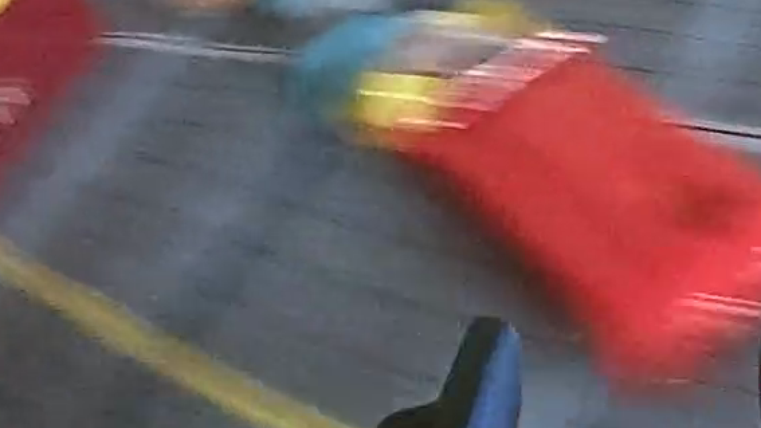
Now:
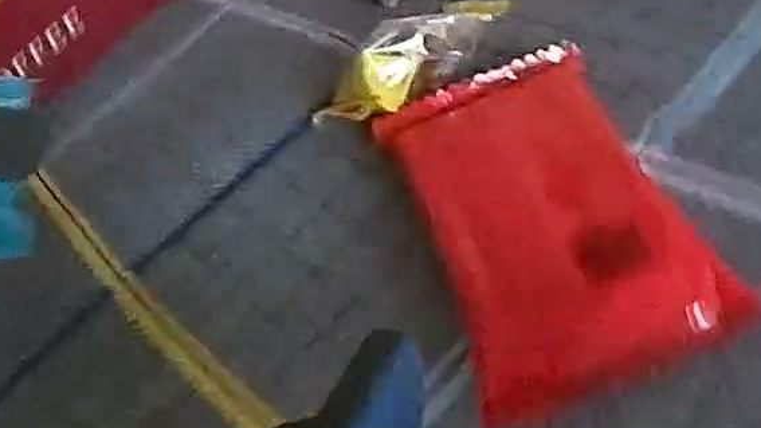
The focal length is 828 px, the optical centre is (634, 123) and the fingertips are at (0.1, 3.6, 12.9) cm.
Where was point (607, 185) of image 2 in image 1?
[669, 153]
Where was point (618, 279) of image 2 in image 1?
[716, 234]
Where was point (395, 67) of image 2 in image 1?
[406, 77]
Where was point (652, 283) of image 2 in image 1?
[753, 232]
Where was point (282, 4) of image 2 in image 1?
[233, 39]
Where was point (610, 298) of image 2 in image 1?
[713, 252]
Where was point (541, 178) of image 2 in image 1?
[602, 157]
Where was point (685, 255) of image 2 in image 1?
out of view
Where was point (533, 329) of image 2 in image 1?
[649, 292]
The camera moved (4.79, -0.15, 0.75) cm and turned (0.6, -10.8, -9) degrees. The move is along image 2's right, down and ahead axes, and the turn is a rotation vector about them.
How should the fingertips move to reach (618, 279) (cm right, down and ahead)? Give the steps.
In image 1: (716, 234)
Lens distortion: small
Without the rotation = (716, 234) rotated by (-0.6, 10.8, 9) degrees = (858, 271)
Shift in x = 858 − 618 = 240 px
Pixels from centre = 858 − 634 = 224 px
Depth = (focal length × move right − pixels from centre × move ahead) / shift = (828 × 4.79 − 224 × 0.75) / 240 = (3966.12 − 168) / 240 = 3798.12 / 240 = 15.8 cm
Right of the camera = (x − centre x) × depth / focal length = (618 − 634) × 15.8 / 828 = -0.3 cm
Down from the camera = (y − centre y) × depth / focal length = (279 − 123) × 15.8 / 828 = 3.0 cm
From the fingertips = (right, down, depth) − fingertips = (-0.3, 3.0, 15.8) − (0.1, 3.6, 12.9) = (-0.4, -0.6, 2.9) cm
Between the fingers? no
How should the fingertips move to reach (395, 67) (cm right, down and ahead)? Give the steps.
In image 1: (406, 77)
Lens distortion: small
Without the rotation = (406, 77) rotated by (-0.6, 10.8, 9) degrees = (576, 65)
Shift in x = 576 − 395 = 181 px
Pixels from centre = 576 − 634 = -58 px
Depth = (focal length × move right − pixels from centre × move ahead) / shift = (828 × 4.79 − (-58) × 0.75) / 181 = (3966.12 − (-43.5)) / 181 = 4009.62 / 181 = 22.2 cm
Right of the camera ≈ -6.6 cm
Down from the camera ≈ -1.5 cm
From the fingertips = (right, down, depth) − fingertips = (-6.6, -1.5, 22.2) − (0.1, 3.6, 12.9) = (-6.7, -5.1, 9.3) cm
Between the fingers? no
